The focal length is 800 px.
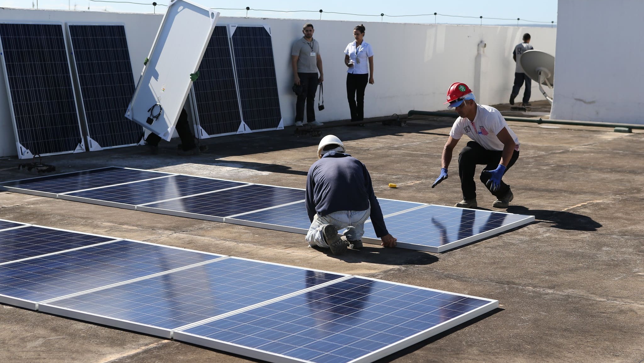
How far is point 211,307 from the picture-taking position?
5.53 m

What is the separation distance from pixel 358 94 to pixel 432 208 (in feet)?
28.2

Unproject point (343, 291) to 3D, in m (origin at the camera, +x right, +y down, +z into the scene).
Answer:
(0.16, 0.81, 5.89)

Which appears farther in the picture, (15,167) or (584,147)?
(584,147)

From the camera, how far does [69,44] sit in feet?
45.4

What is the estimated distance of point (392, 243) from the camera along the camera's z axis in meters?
7.29

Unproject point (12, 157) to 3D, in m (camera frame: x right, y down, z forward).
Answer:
(-5.11, -0.40, 13.17)

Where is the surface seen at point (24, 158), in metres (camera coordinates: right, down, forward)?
(-4.81, -0.37, 12.93)

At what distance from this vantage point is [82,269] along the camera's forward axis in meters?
6.55

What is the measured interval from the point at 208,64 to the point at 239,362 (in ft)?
37.7

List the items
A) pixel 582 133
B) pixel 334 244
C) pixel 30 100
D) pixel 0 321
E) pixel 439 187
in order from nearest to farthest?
1. pixel 0 321
2. pixel 334 244
3. pixel 439 187
4. pixel 30 100
5. pixel 582 133

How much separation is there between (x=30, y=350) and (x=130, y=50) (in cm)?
1063

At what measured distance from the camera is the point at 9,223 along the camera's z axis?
8391 millimetres

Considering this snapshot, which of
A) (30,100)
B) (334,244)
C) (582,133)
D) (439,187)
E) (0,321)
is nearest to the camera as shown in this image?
(0,321)

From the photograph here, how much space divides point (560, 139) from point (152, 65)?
7.86m

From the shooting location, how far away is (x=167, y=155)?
43.8ft

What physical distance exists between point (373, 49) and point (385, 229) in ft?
42.3

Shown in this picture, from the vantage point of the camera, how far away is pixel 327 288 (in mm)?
5961

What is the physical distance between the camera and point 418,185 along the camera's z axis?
35.3 ft

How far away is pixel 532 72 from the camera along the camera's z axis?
2078 cm

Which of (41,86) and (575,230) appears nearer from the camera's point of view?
(575,230)

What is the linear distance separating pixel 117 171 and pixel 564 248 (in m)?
6.80

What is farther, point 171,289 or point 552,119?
point 552,119
